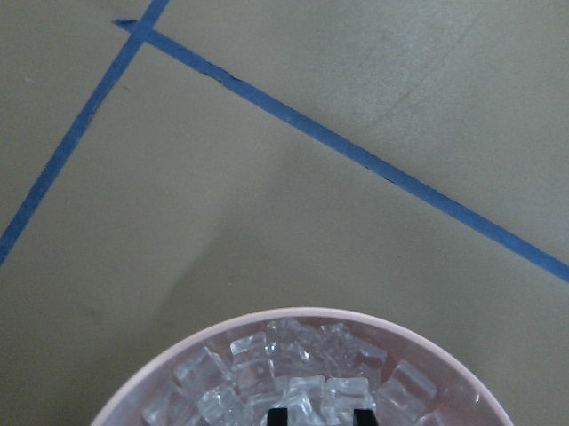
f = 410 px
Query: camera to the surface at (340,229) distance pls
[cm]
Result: 29.9 centimeters
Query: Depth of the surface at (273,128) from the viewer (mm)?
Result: 307 millimeters
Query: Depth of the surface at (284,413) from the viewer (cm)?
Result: 17.4 centimeters
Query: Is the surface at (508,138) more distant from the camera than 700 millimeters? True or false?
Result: false
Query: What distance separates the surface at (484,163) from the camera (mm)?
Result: 303 millimeters
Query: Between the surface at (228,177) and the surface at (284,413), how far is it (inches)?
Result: 6.9 inches
